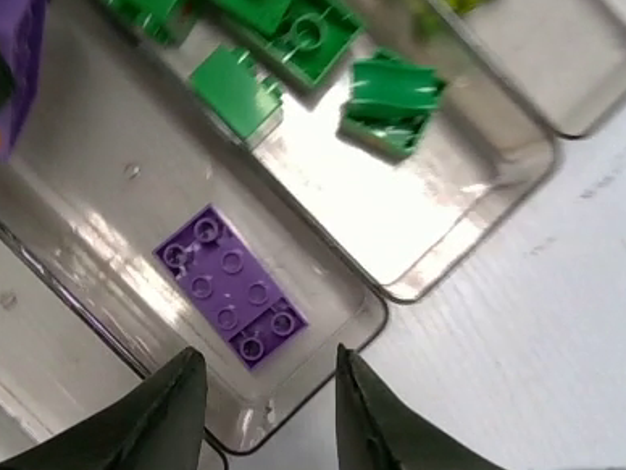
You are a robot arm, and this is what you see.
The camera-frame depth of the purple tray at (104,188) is 11 inches.
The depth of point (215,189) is 11 inches.
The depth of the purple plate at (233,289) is 10 inches.
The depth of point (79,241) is 11 inches.
